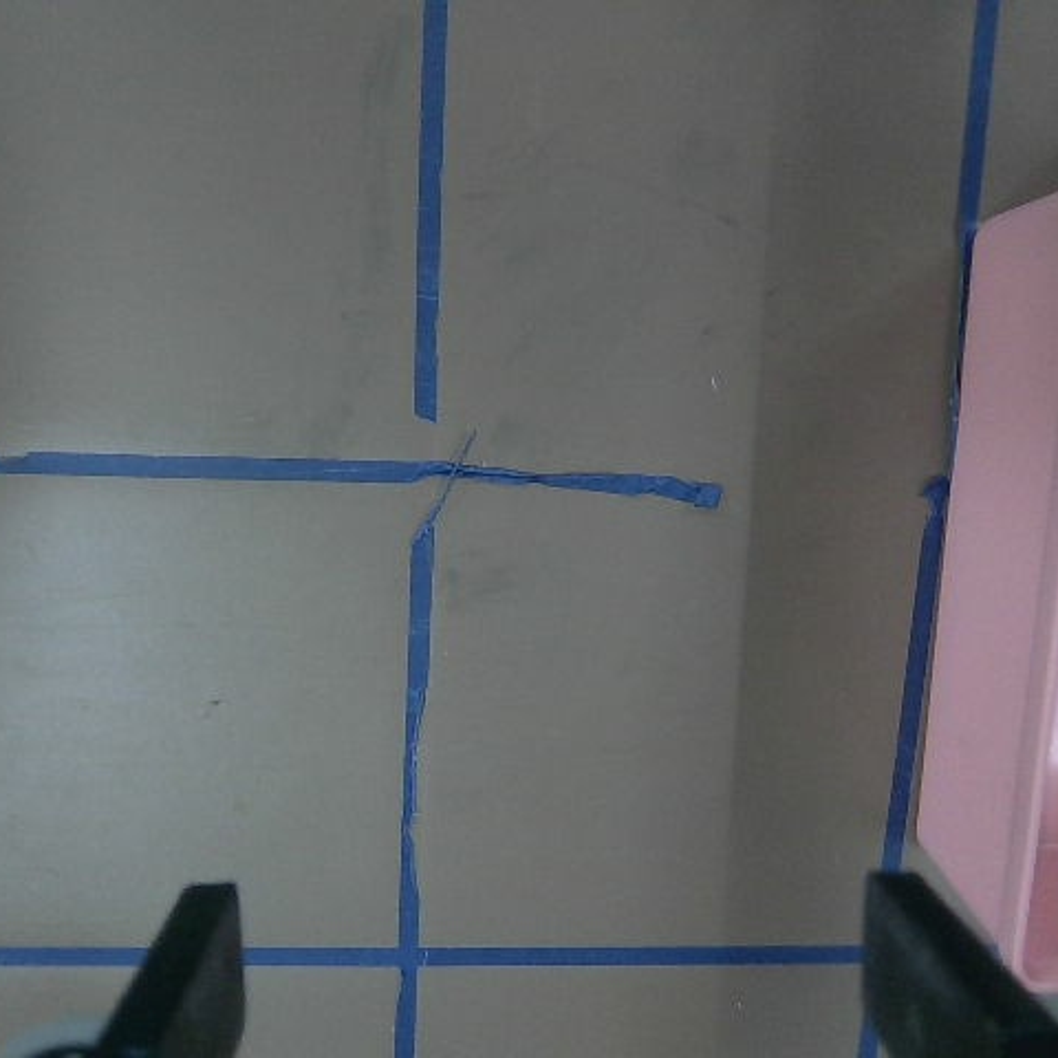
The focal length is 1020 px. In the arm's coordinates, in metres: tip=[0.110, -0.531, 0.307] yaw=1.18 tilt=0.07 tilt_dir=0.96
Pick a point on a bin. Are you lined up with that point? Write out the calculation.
Bin: at (1050, 552)
Where the gripper would land: (458, 580)
Gap right in the image: about 0.221 m
Gap up in the image: about 0.018 m
Image right, in the arm's axes = (cos(yaw), sin(yaw)) = (cos(1.18), sin(1.18)) = (0.381, 0.925)
Image up, in the arm's axes = (-sin(yaw), cos(yaw)) = (-0.925, 0.381)
Move = gap right * image right + gap up * image up = 0.221 * (0.381, 0.925) + 0.018 * (-0.925, 0.381) = (0.068, 0.211) m
Target = tip + move = (0.110, -0.531) + (0.068, 0.211) = (0.178, -0.320) m
Length of the move = sqrt(0.068^2 + 0.211^2) = 0.222 m
Lined up (within 0.02 m)? 0.222 >= 0.02, so no
